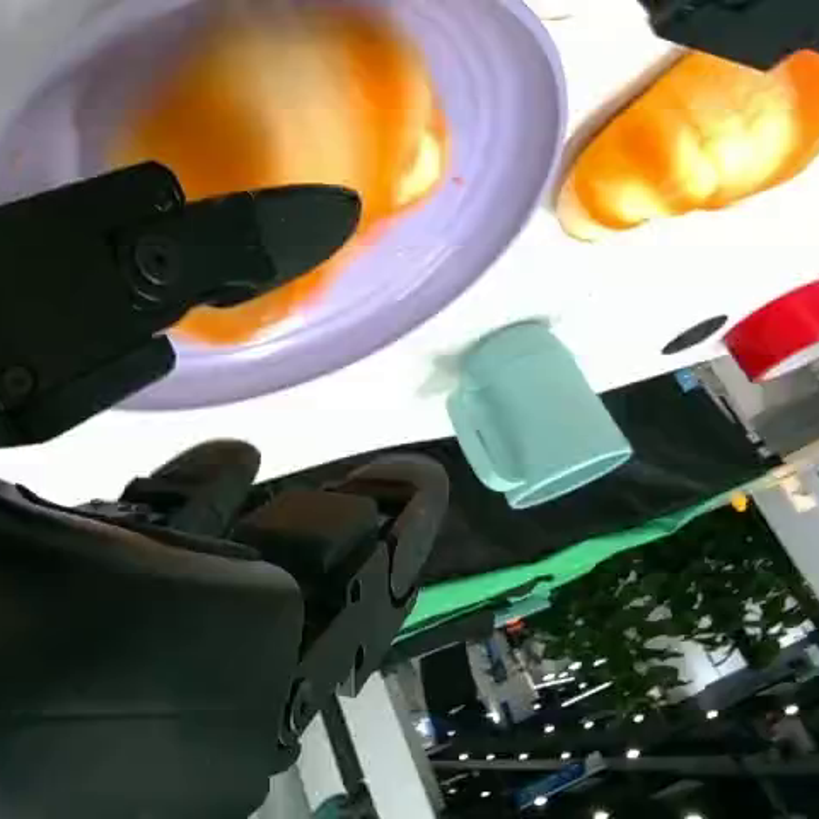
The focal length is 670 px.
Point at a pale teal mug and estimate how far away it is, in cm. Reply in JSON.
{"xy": [538, 420], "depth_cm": 38.2}
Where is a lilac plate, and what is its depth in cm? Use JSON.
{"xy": [487, 154], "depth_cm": 23.6}
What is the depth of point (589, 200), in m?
0.270
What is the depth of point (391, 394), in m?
0.440
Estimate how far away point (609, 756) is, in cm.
455.4
